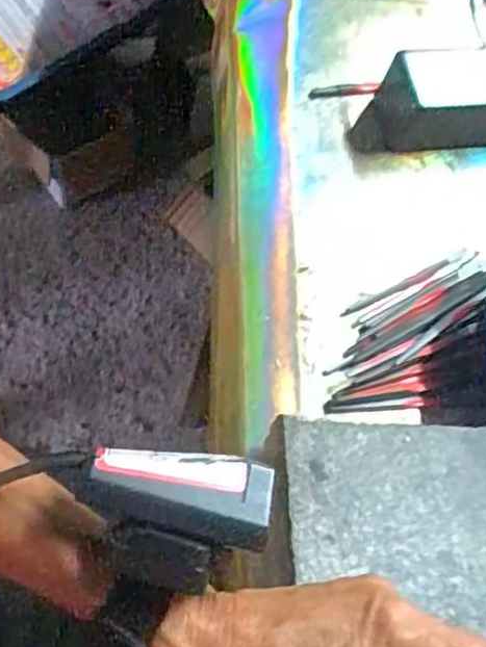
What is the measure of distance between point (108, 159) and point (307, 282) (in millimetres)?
643

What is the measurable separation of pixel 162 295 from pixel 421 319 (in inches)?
24.33

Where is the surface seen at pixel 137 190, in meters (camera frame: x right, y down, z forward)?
(-0.161, -0.203, 1.010)

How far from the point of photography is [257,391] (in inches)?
16.49

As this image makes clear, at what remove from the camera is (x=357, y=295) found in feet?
1.452

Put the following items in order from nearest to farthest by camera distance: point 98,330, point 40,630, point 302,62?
point 40,630 → point 302,62 → point 98,330

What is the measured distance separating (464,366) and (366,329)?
6.2 centimetres

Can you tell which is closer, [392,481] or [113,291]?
[392,481]

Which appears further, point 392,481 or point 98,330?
point 98,330

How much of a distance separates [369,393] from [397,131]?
0.621 feet

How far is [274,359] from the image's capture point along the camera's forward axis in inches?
16.63

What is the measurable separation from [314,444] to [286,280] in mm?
132

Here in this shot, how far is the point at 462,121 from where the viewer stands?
1.562 feet

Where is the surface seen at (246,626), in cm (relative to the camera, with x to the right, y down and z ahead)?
(0.1, 10.6, 24.1)

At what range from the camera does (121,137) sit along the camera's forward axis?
982 mm

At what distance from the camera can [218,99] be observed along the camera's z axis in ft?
1.791

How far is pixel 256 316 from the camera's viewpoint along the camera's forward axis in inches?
17.13

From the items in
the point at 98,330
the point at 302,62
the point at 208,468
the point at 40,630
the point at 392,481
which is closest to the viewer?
the point at 208,468

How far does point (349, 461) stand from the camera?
34.3 cm

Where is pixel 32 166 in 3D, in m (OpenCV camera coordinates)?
(-0.319, -0.238, 0.992)

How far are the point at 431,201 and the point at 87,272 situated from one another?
24.72 inches

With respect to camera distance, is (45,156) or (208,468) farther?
(45,156)

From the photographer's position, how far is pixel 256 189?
1.576 ft
